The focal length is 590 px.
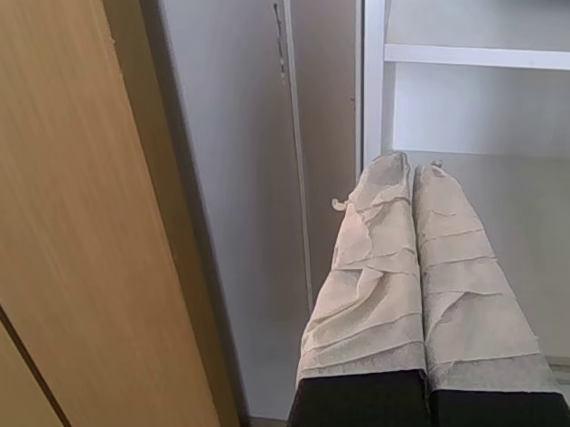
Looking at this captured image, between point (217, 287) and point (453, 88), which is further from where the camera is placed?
point (453, 88)

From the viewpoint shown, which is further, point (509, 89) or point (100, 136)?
point (509, 89)

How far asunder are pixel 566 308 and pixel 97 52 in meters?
0.731

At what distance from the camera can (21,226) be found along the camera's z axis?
48.9 cm

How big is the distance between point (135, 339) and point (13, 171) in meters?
0.181

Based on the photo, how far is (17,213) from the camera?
1.575ft

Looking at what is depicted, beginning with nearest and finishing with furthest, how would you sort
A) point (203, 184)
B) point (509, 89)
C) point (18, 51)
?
point (18, 51), point (203, 184), point (509, 89)

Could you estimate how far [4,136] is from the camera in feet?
1.414

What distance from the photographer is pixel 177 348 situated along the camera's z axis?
535 mm

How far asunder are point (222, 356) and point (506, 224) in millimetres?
555

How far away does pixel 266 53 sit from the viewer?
1.456 ft

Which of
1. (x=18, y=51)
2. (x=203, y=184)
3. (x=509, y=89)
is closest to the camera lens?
(x=18, y=51)

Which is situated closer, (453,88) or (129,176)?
(129,176)

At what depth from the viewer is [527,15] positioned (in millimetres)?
563

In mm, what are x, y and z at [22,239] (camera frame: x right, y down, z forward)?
(-208, 21, 498)

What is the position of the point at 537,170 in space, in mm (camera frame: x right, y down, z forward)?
(450, -77, 1018)

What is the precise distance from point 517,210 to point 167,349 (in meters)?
0.655

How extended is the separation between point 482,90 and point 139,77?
29.30 inches

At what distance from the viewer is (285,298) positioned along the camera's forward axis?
0.611 m

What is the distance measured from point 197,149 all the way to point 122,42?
6.54 inches

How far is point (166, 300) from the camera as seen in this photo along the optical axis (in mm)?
496

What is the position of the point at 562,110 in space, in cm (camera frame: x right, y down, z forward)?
(47.8, -17.7, 97.9)

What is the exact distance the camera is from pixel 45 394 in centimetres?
63.5
